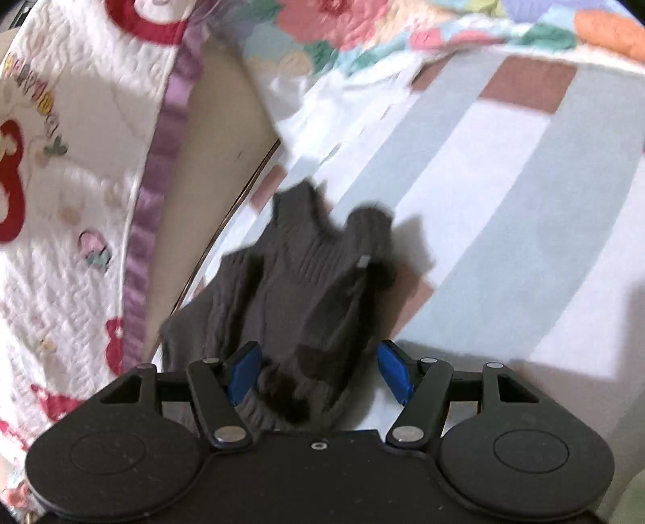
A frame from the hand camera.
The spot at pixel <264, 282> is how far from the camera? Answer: Roughly 26.3 cm.
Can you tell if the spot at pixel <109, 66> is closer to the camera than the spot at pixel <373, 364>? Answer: No.
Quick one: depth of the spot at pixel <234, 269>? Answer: Roughly 28.5 cm.
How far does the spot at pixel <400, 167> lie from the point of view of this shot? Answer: Roughly 21.2 cm.
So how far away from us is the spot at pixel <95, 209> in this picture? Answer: Roughly 37.7 cm.
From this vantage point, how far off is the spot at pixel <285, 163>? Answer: Roughly 37.8 cm.
